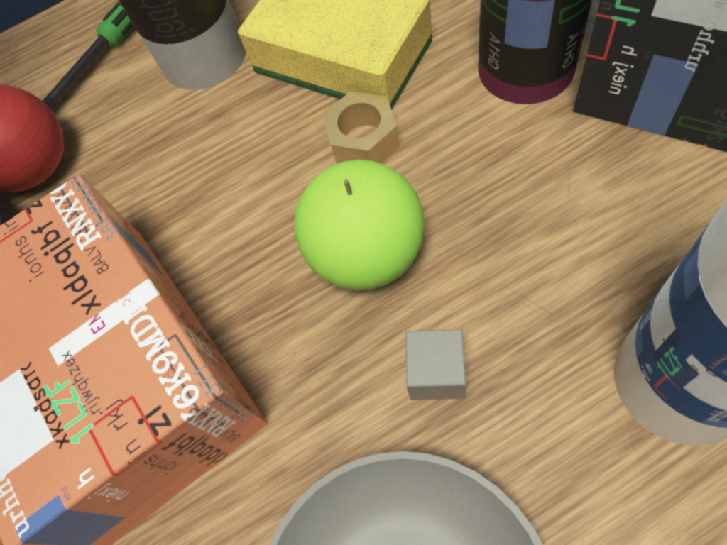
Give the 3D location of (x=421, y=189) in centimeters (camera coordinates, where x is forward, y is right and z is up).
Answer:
(34.7, 3.3, 4.7)

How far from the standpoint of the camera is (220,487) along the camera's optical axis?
293mm

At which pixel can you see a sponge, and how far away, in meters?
[339,44], 0.354 meters

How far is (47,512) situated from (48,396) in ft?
0.15

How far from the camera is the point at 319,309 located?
12.79 inches

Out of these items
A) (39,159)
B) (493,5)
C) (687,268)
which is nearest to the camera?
(687,268)

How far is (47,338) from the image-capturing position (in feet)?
0.87

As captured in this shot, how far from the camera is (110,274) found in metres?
0.28

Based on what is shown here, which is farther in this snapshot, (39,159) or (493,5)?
(39,159)

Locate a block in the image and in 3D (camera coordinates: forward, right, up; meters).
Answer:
[435, 365], at (0.276, 0.032, -0.042)

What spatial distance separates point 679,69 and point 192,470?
29.9cm

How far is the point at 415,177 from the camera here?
35.1 centimetres

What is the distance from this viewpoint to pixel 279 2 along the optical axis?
37.6 cm

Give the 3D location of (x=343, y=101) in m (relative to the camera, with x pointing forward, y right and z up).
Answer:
(0.356, -0.012, 0.099)

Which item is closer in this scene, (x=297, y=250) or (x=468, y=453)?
(x=468, y=453)

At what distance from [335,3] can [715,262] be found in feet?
0.91

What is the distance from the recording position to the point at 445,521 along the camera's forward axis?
267 mm

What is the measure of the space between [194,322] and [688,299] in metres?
0.22

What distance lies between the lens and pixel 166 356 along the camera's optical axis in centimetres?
25.4
